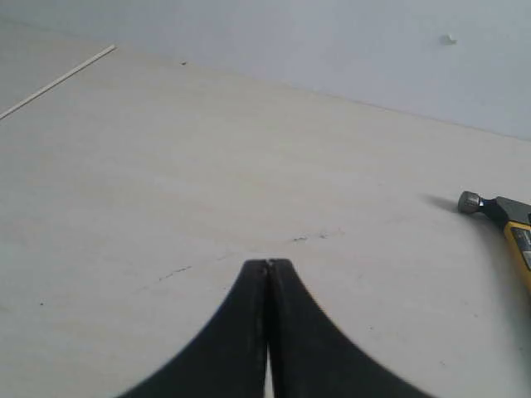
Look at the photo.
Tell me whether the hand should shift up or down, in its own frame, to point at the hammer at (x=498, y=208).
It's down.
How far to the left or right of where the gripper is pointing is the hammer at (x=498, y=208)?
About 248 millimetres to the right.
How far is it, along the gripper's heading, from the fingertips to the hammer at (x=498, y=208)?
301 millimetres in the pointing direction.
